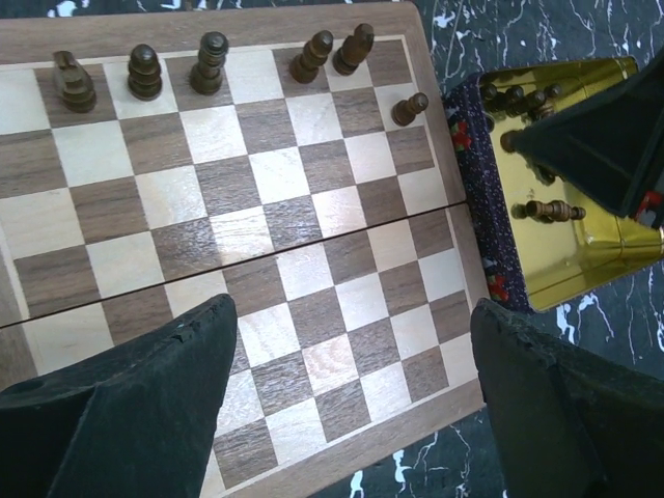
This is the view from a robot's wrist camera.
What's the horizontal offset of the small dark pawn at (145, 72) from the tool tip in this view? Roughly is fine. Don't use digits.

Ten centimetres left

If the gripper moves 20 centimetres in the direction it points, is it still short of the small dark pawn at (145, 72), or not?

No

